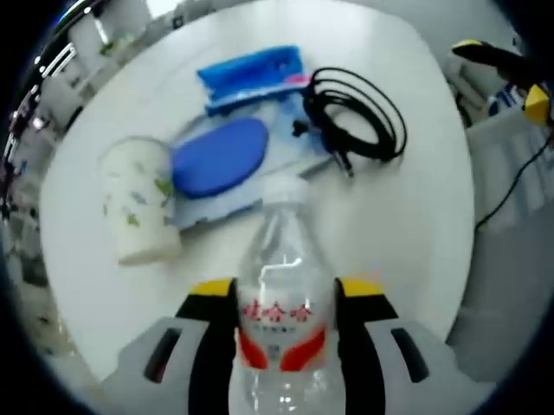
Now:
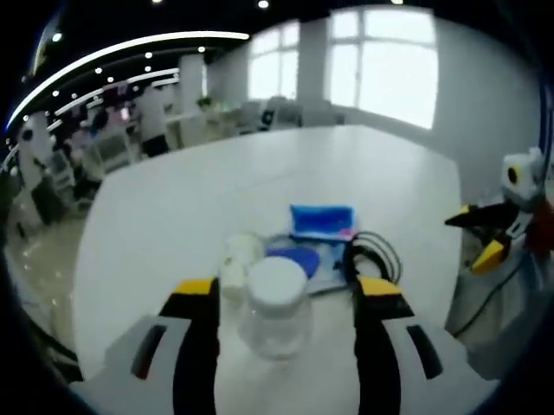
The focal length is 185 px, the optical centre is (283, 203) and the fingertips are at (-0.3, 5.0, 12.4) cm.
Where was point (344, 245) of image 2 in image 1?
[299, 94]
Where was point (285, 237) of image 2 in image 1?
[202, 118]
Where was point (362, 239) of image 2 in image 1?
[325, 81]
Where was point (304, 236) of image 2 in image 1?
[229, 102]
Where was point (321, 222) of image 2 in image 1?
[253, 76]
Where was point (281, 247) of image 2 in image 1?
[200, 134]
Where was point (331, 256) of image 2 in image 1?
[284, 116]
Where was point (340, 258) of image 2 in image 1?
[302, 115]
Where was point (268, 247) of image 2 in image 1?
[178, 145]
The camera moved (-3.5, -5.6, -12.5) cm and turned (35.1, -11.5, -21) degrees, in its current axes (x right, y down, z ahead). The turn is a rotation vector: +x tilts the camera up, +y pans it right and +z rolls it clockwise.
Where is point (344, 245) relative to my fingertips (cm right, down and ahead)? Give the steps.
In image 1: (299, 94)
Lens distortion: too large to triangulate
Estimated depth ≈ 31.7 cm
Right of the camera ≈ 10.9 cm
Down from the camera ≈ 7.6 cm
From the fingertips = (right, down, depth) − fingertips = (10.9, 7.6, 31.7) − (-0.3, 5.0, 12.4) = (11.2, 2.6, 19.3) cm
Would the fingertips close on that exact spot? no
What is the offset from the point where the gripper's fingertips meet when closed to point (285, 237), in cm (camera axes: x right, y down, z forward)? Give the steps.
In image 1: (202, 118)
Lens distortion: too large to triangulate
Estimated depth ≈ 34.8 cm
Right of the camera ≈ 0.2 cm
Down from the camera ≈ 6.5 cm
From the fingertips = (right, down, depth) − fingertips = (0.2, 6.5, 34.8) − (-0.3, 5.0, 12.4) = (0.5, 1.5, 22.4) cm
Would the fingertips close on that exact spot? no
